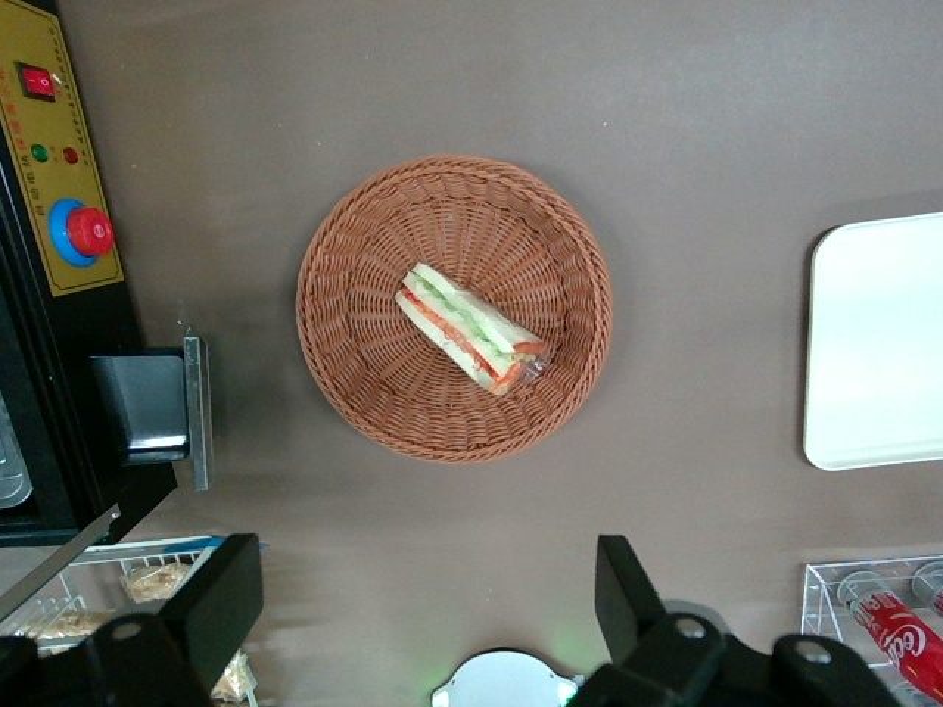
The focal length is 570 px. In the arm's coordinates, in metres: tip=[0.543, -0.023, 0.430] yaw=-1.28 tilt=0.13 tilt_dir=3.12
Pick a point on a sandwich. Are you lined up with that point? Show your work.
Sandwich: pixel (492, 349)
Going straight down, the gripper lands at: (475, 302)
Gap right in the image ≈ 0.015 m
Gap up in the image ≈ -0.032 m
Image right, in the arm's axes = (cos(yaw), sin(yaw)) = (cos(-1.28), sin(-1.28)) = (0.287, -0.958)
Image up, in the arm's axes = (-sin(yaw), cos(yaw)) = (0.958, 0.287)
Move = gap right * image right + gap up * image up = 0.015 * (0.287, -0.958) + (-0.032) * (0.958, 0.287) = (-0.026, -0.024) m
New position = tip + move = (0.543, -0.023) + (-0.026, -0.024) = (0.517, -0.047) m
Distance to move = sqrt((-0.026)^2 + (-0.024)^2) = 0.035 m
Lined up (within 0.02 m)? 0.035 >= 0.02, so no
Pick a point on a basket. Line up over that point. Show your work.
Basket: pixel (473, 217)
Going straight down, the gripper lands at: (475, 302)
Gap right in the image ≈ -0.003 m
Gap up in the image ≈ 0.072 m
Image right, in the arm's axes = (cos(yaw), sin(yaw)) = (cos(-1.28), sin(-1.28)) = (0.287, -0.958)
Image up, in the arm's axes = (-sin(yaw), cos(yaw)) = (0.958, 0.287)
Move = gap right * image right + gap up * image up = -0.003 * (0.287, -0.958) + 0.072 * (0.958, 0.287) = (0.068, 0.024) m
New position = tip + move = (0.543, -0.023) + (0.068, 0.024) = (0.611, 0.001) m
Distance to move = sqrt(0.068^2 + 0.024^2) = 0.072 m
Lined up to begin with (within 0.02 m)? 0.072 >= 0.02, so no
